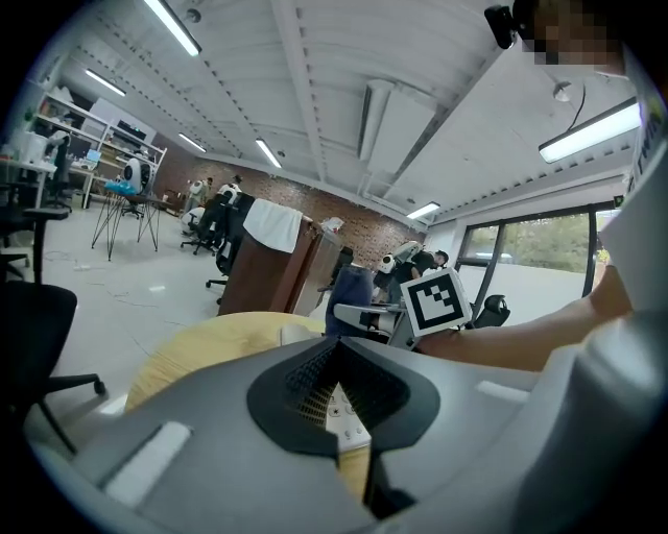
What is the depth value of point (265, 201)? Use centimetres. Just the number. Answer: 84
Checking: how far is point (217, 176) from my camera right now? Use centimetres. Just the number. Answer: 420
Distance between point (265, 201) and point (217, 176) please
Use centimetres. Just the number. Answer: 554
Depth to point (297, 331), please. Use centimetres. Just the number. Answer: 26
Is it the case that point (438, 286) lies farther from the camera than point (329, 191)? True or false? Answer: false
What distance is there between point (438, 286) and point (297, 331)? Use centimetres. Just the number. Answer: 23
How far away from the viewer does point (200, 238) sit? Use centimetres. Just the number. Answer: 224
